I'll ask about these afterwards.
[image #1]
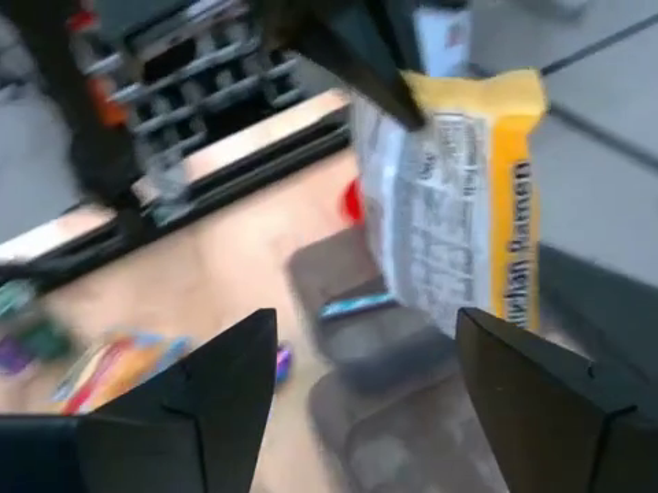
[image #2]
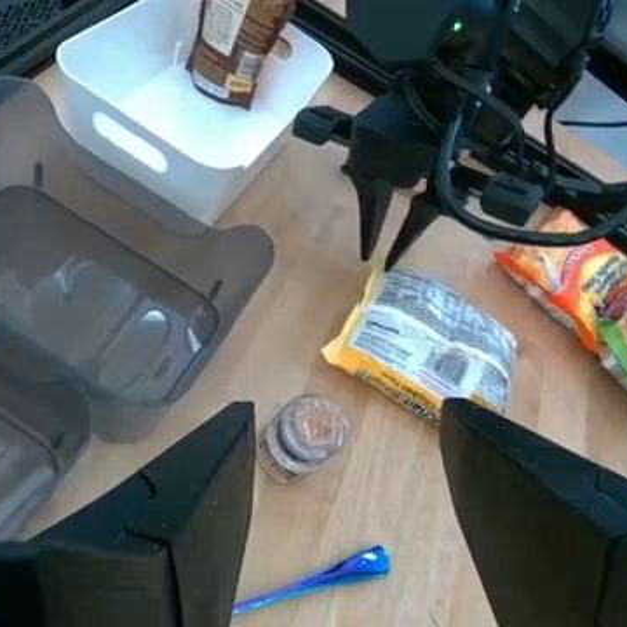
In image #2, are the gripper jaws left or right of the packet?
left

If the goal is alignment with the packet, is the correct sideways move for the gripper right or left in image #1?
right

